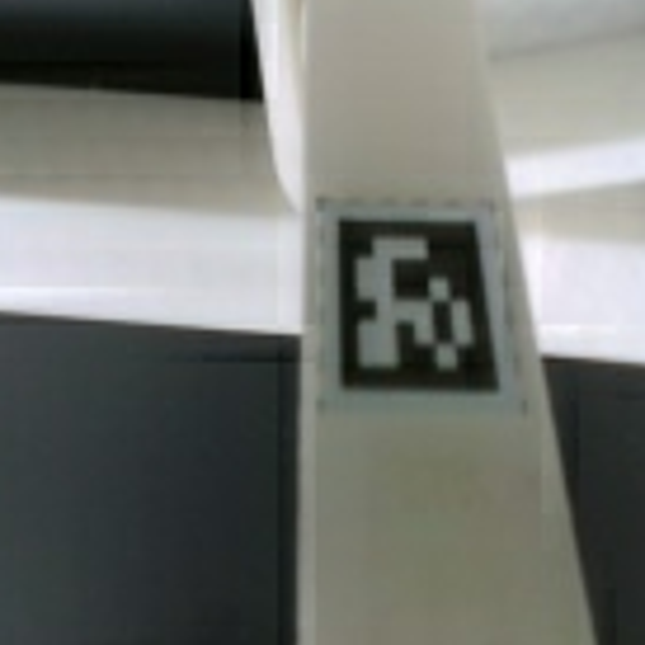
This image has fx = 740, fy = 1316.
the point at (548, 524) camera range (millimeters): 79
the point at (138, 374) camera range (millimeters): 237
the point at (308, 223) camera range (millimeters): 104
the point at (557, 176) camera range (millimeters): 164
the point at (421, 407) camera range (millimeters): 87
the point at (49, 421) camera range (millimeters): 247
